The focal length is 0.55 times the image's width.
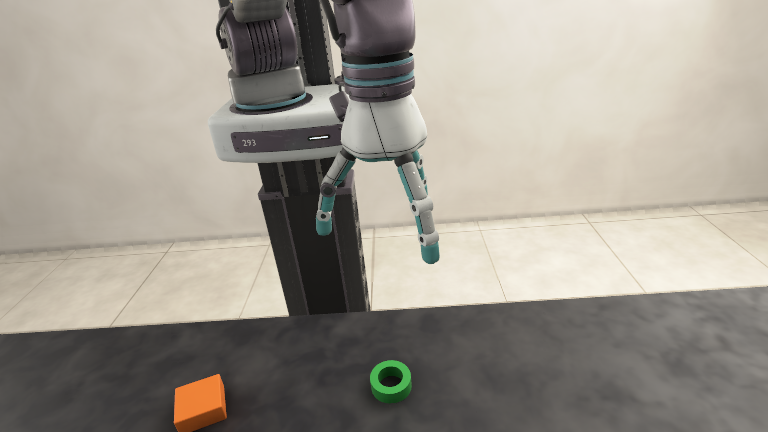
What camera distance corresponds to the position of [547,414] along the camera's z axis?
19.98 inches

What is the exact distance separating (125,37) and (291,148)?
6.023 ft

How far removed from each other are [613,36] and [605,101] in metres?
0.306

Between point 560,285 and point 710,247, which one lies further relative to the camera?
point 710,247

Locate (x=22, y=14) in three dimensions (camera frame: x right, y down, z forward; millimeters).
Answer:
(-1646, -917, 1977)

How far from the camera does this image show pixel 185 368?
61.4 centimetres

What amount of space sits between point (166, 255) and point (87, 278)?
0.398 meters

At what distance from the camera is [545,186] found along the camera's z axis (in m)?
2.408

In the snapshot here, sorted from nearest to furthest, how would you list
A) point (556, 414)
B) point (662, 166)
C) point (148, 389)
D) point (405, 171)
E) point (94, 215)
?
point (405, 171), point (556, 414), point (148, 389), point (662, 166), point (94, 215)

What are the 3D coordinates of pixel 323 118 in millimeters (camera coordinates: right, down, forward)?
(-96, -155, 689)

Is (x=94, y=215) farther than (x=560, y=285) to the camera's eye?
Yes

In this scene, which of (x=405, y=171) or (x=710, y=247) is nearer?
(x=405, y=171)

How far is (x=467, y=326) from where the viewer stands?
25.19 inches

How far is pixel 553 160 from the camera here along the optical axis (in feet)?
7.649

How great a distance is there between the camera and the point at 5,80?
212.3cm

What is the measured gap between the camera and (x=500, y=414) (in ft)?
1.681

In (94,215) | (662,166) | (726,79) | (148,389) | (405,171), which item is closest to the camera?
(405,171)

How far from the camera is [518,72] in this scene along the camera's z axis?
2.104 m

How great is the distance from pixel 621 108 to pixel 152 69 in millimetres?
2324

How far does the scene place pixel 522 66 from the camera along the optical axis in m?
2.090

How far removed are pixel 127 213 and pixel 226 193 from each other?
60.5 centimetres

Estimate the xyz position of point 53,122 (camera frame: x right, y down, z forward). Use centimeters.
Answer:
(-169.5, -48.0, 222.8)

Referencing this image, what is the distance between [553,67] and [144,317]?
226.9 cm
